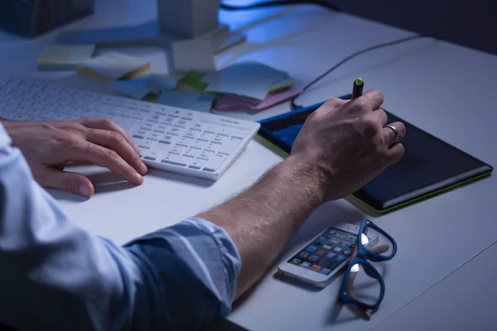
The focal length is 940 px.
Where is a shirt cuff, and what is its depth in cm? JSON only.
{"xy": [205, 256], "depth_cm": 107.5}
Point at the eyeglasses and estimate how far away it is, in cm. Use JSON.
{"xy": [364, 272], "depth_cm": 112.3}
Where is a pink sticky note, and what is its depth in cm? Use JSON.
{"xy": [249, 103], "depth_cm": 144.8}
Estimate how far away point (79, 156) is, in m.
1.270
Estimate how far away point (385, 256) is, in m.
1.126
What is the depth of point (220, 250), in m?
1.085
